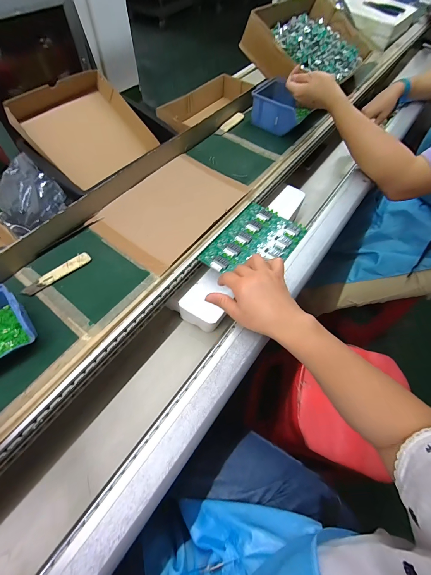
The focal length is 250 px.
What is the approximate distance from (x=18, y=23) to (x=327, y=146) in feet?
5.544

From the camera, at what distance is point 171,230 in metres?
0.465

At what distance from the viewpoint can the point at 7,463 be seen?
0.310 m

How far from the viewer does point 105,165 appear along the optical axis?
56.3cm

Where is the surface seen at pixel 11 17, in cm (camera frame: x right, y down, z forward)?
(-100.0, -131.5, 125.6)

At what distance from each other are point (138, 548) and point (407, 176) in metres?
0.822

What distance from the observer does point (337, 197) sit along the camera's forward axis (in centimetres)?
55.2

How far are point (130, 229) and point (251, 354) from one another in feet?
1.021

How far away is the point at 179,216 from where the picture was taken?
1.598 feet

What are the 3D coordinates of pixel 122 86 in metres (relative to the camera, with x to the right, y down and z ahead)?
(-0.786, -1.690, 2.177)

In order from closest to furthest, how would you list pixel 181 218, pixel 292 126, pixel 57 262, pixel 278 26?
pixel 57 262 < pixel 181 218 < pixel 292 126 < pixel 278 26

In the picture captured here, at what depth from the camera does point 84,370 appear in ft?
1.122

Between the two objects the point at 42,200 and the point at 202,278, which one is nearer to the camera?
the point at 202,278

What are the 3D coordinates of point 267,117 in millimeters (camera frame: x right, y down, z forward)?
(125, -418, 641)

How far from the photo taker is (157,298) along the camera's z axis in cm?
40.7

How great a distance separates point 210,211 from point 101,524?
46.9 centimetres

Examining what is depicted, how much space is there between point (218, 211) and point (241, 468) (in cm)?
46.0

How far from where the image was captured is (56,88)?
1.777ft

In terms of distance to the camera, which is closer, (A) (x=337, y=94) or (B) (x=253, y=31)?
(A) (x=337, y=94)

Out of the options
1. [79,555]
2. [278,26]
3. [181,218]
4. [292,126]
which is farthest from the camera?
[278,26]

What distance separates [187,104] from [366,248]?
0.742 meters

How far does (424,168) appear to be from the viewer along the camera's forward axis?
50.6cm

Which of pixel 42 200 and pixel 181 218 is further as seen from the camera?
pixel 42 200
